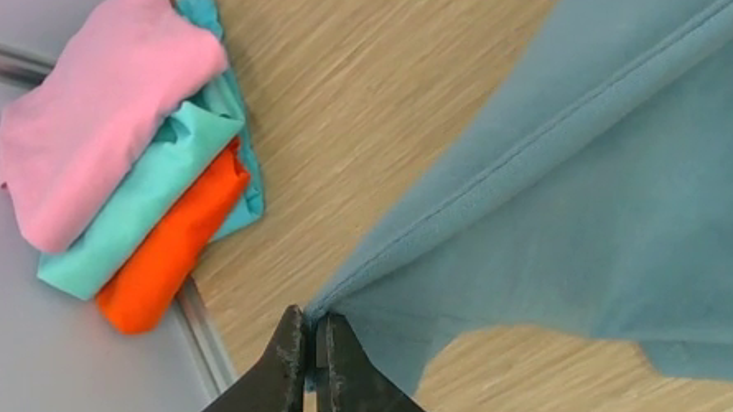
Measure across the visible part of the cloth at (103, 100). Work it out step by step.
Physical span ≈ 20.4 cm
Opposite edges: (13, 204), (178, 15)
Apparent span = sqrt((178 - 13)^2 + (204 - 15)^2) = 251 px
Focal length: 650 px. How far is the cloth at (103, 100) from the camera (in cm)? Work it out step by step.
Distance = focal length * physical span / apparent span = 650 * 20.4 / 251 = 52.8 cm
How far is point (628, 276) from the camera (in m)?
0.373
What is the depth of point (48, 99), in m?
0.583
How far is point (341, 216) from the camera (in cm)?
51.6
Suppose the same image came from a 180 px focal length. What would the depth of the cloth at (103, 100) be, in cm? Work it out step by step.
Distance = focal length * physical span / apparent span = 180 * 20.4 / 251 = 14.6 cm
